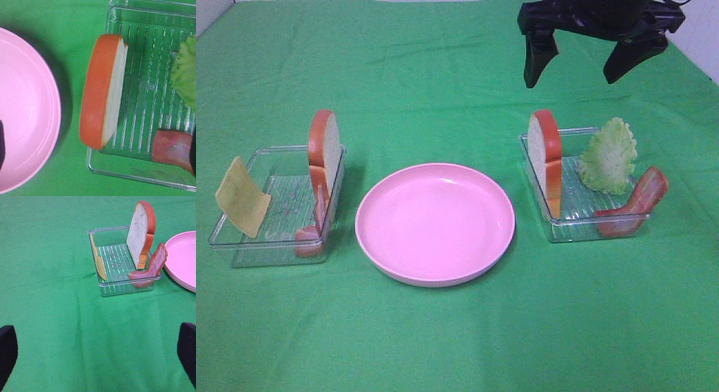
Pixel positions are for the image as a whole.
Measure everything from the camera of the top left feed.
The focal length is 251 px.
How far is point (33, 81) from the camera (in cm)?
32.1
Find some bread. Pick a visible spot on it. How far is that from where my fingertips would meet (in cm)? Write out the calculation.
Where the fingertips would meet: at (99, 140), depth ≈ 12.0 cm
Bread: at (104, 88), depth ≈ 19.4 cm
Ahead = object depth − fingertip depth = 19.4 − 12.0 = 7.4 cm
Right of the fingertips ≈ 0.4 cm
Down from the fingertips ≈ -2.0 cm
Distance = √(ahead² + right² + down²) = √(7.4² + 0.4² + (-2.0)²) = 7.7 cm
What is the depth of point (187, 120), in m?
0.32
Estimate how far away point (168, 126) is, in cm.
32.1
